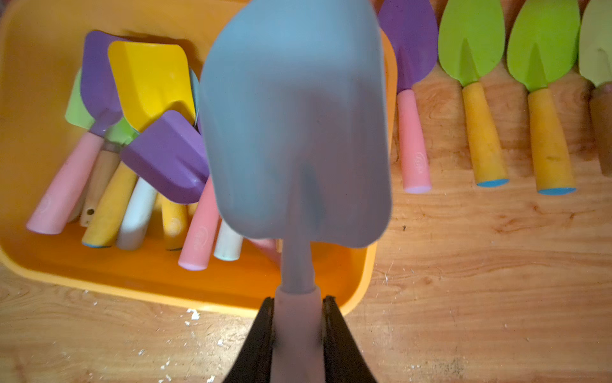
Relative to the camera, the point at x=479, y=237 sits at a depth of 24 cm.
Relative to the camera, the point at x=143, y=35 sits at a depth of 23 cm.
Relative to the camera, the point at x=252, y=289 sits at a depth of 21 cm.
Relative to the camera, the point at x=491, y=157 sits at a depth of 21 cm.
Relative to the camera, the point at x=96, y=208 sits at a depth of 23 cm.
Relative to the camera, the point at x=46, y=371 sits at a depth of 28 cm.
